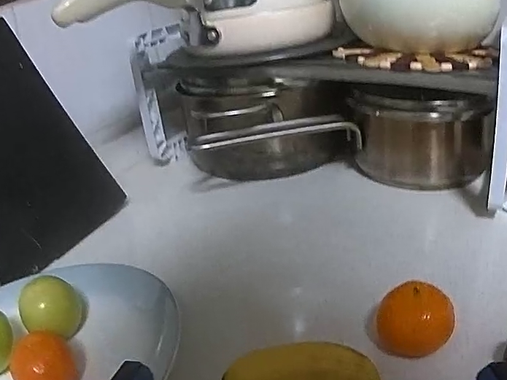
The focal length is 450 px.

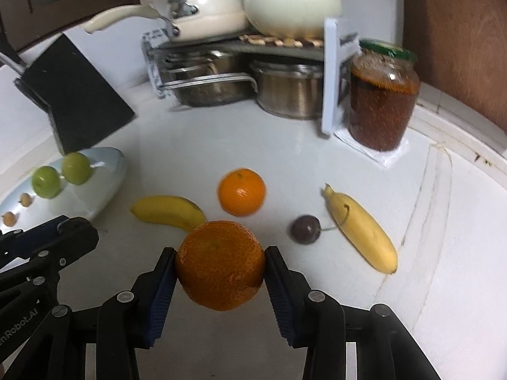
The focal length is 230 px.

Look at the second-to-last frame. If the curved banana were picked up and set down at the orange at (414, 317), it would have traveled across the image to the right.
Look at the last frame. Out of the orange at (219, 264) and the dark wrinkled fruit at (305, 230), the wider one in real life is the orange.
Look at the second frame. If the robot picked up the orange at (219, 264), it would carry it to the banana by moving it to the right in the frame.
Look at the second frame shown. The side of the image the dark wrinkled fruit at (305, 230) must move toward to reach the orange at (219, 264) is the left.
